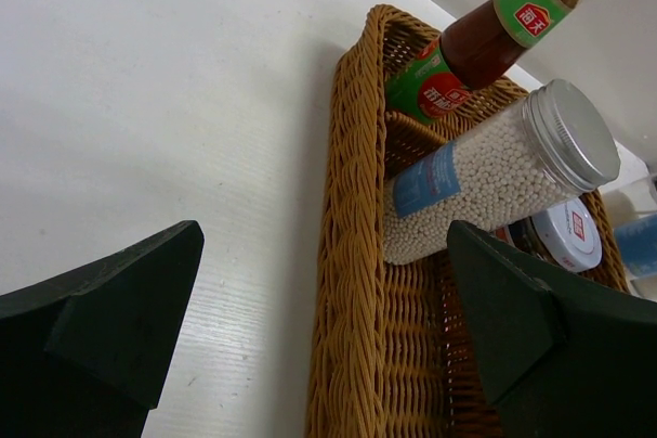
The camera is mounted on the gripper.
### State the lateral offset of the brown wicker tray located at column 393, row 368 with respect to the gripper tips. Give it in centimetres.
Right by 4.0 cm.

### Going 8 cm along the direction the fingers point: short of the sauce bottle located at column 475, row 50 still?
Yes.

### Does the sauce bottle appear on the right-hand side relative to the gripper?
Yes.

